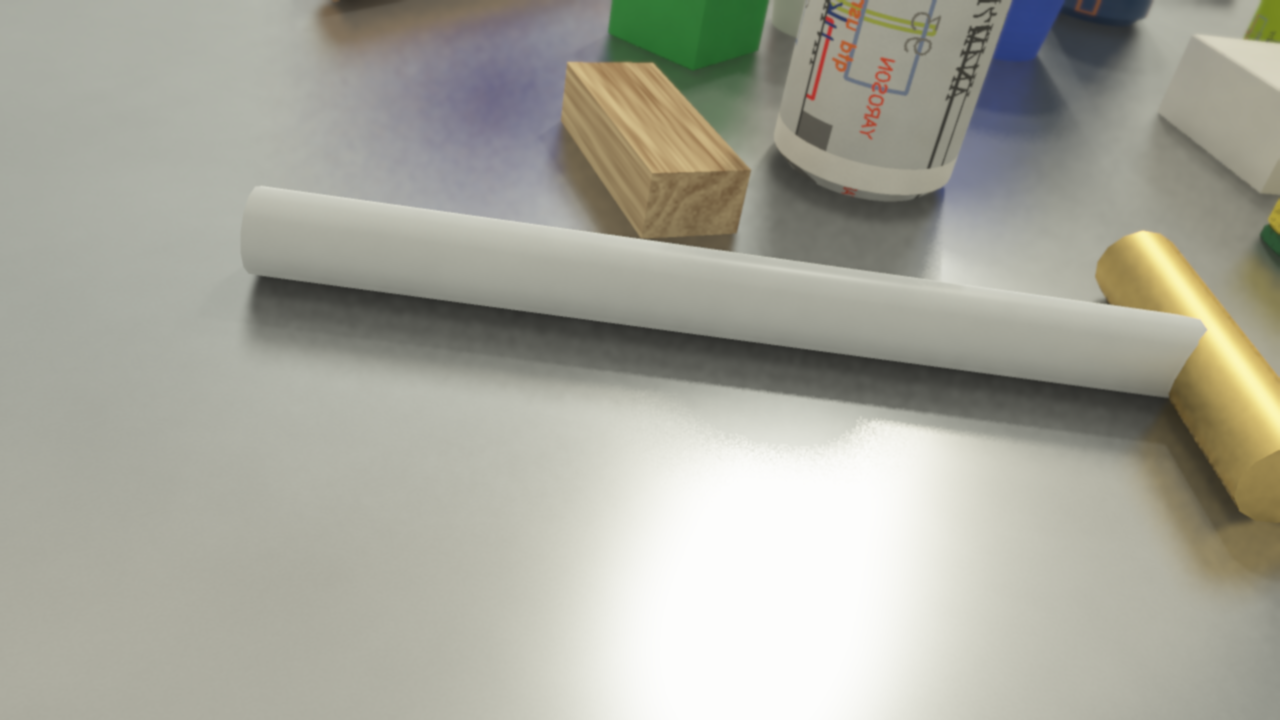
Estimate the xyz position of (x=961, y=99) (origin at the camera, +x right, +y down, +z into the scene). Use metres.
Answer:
(0.116, -0.094, 0.381)

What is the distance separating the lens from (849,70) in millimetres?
374

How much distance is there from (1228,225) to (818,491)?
0.905 ft

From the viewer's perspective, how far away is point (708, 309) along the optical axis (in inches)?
11.59

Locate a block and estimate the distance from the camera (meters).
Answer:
(653,150), 0.353 meters

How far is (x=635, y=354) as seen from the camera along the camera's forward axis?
29.8 cm

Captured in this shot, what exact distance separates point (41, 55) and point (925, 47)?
32.7 centimetres

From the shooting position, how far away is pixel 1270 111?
462mm

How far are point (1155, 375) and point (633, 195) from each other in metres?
0.170

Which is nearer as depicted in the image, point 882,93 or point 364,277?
point 364,277

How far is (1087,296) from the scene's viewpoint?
0.366 metres

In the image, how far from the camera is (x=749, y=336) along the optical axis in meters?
0.301

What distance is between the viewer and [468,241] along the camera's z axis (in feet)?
0.949

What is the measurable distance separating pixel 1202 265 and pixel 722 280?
217mm

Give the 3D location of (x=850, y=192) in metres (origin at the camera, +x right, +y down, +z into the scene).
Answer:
(0.080, -0.063, 0.400)

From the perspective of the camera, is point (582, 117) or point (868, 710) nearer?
point (868, 710)

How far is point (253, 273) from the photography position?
29.5 cm

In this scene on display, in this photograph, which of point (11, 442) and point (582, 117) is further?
point (582, 117)
